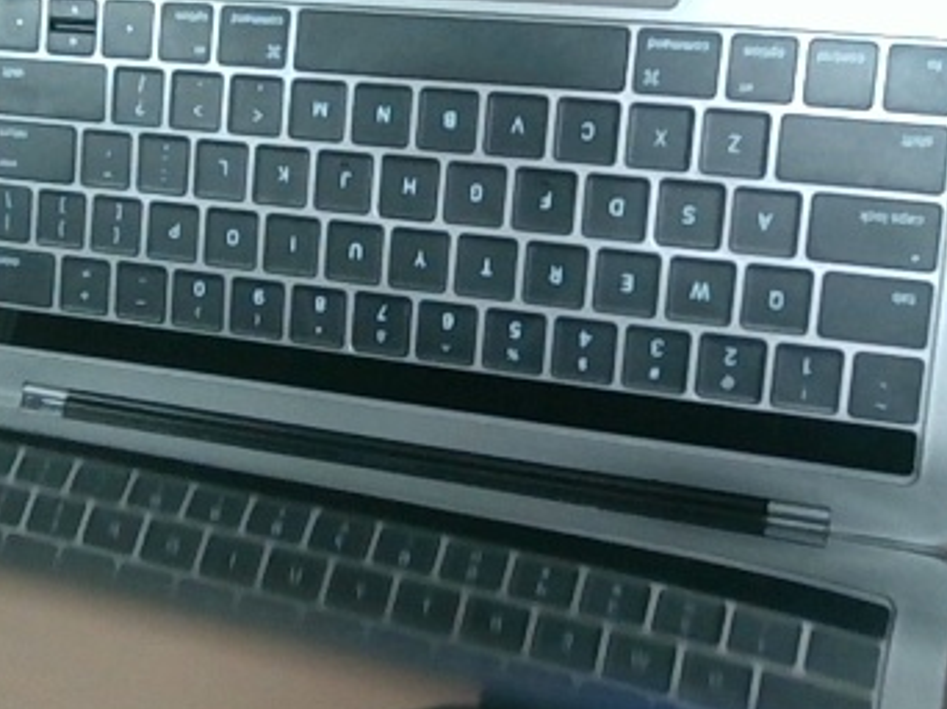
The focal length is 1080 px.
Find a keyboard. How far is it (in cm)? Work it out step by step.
Position in the image: (671, 217)
Endpoints: (445, 403), (478, 16)
Size in the image = √((478 - 445)² + (403 - 16)²) = 388 px
Actual size ≈ 10.1 cm
Distance = focal length · actual size / size in the image = 1080 · 10.1 / 388 = 28.1 cm
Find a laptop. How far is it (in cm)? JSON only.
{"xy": [488, 87], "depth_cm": 27.6}
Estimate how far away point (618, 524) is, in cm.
27.2
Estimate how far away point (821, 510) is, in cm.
26.1
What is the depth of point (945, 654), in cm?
25.5
